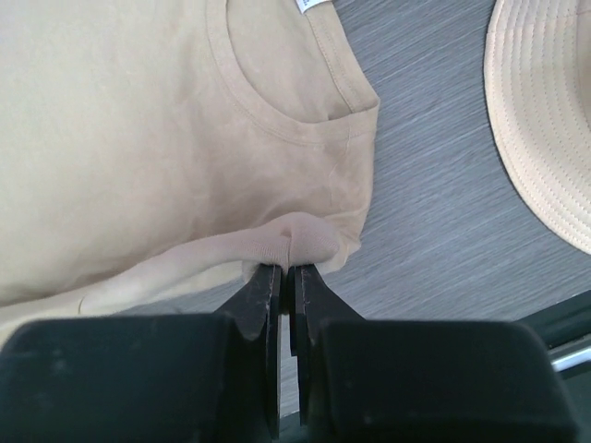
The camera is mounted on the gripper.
What's the camera depth reading for the spot at (x=48, y=290) (mm)? Tell me briefly.
Answer: Depth: 320 millimeters.
How far off is the spot at (x=353, y=99) from whoever took this picture (mm)? Answer in a sentence.
Answer: It's about 284 millimeters away.
Is distance camera to the spot at (x=20, y=140) smaller than 200 millimeters?
Answer: No
If I'm looking through this camera, how far away is the spot at (x=536, y=293) (mm)? Tell me briefly.
Answer: 286 millimeters, roughly.
Say how far the spot at (x=353, y=99) is from the spot at (x=348, y=178). (Unit: mm) Tell me briefly.
Answer: Roughly 64 millimeters.
Is the camera more than 600 millimeters away from the spot at (x=439, y=23)?
Answer: No
